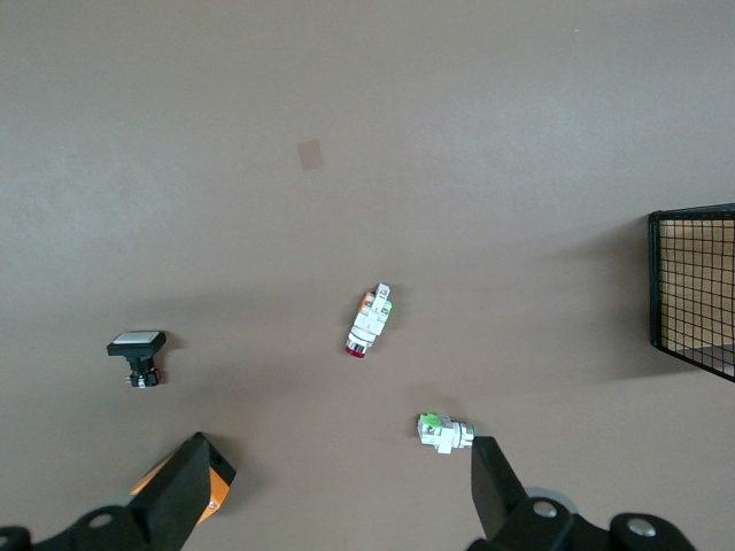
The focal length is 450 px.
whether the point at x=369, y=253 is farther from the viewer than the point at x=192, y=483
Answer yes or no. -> Yes.
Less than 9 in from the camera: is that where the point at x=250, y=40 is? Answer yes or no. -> No.
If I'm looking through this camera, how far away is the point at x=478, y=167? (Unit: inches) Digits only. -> 18.9
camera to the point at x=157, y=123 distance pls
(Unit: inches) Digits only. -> 18.3
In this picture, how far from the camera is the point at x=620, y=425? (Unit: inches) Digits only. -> 20.8
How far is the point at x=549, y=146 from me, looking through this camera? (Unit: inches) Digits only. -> 18.8
